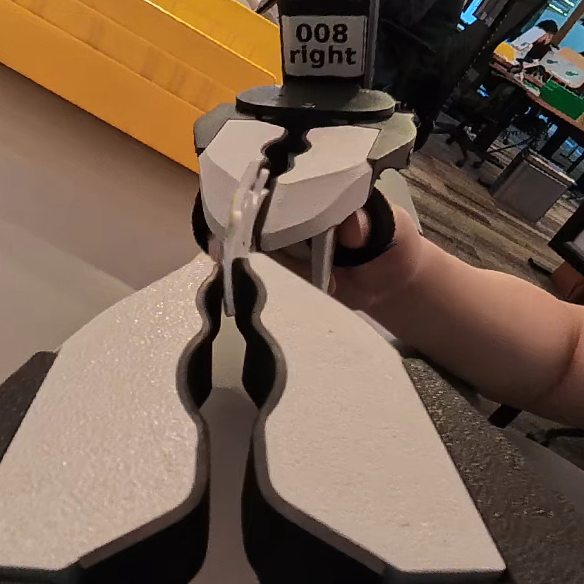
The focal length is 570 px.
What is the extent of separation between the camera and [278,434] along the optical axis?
0.264ft

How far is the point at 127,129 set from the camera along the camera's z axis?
1.493 ft

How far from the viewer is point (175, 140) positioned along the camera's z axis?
0.46 meters

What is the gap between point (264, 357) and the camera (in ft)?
0.32

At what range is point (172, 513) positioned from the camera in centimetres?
6.8

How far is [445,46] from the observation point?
2.12m

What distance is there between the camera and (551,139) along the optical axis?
446.8 cm

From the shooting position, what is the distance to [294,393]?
3.47 inches

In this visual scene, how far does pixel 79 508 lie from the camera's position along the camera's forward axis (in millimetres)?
67
